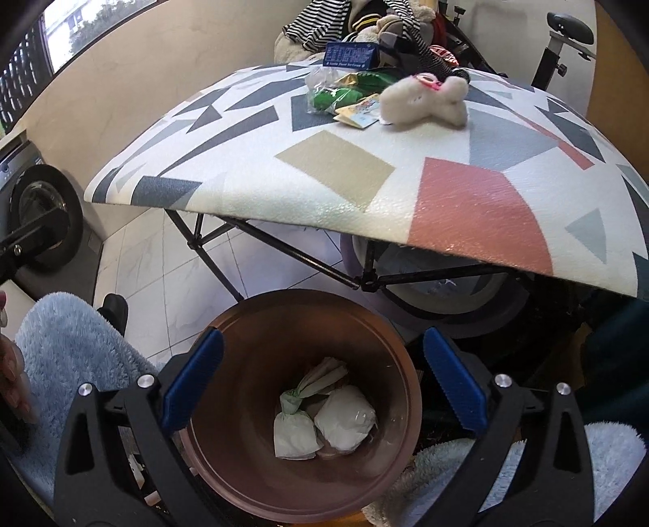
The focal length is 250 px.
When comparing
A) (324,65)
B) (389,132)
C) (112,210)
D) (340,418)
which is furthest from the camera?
(112,210)

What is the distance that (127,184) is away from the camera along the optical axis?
0.22m

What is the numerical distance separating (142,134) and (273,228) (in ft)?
1.77

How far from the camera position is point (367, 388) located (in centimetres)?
36.2

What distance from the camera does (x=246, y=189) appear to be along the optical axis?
15.3 centimetres

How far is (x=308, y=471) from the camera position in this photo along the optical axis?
0.945 ft

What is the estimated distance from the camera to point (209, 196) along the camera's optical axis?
16.1cm

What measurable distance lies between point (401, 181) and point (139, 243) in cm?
122.5

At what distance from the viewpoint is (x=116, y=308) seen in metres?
0.67

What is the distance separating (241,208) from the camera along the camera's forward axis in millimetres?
149

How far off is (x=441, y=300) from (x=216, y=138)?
40.0 centimetres

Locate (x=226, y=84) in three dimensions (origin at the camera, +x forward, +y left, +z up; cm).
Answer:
(44.8, 23.1, 41.3)

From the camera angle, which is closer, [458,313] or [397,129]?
[397,129]

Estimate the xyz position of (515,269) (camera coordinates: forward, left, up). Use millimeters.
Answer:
(101, -98, -5)

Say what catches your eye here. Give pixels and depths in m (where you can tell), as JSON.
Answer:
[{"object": "washing machine", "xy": [41, 211]}, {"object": "tied white bag", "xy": [294, 432], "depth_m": 0.344}, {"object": "light blue fluffy garment", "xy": [69, 345]}, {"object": "brown round bin", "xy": [252, 324], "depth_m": 0.297}, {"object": "blue box", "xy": [351, 55], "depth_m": 0.231}, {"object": "patterned table", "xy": [325, 170], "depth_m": 0.148}]

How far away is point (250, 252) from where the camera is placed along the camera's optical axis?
79.0 centimetres

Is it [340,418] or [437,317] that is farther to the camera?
[437,317]

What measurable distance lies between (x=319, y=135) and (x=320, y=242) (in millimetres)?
593
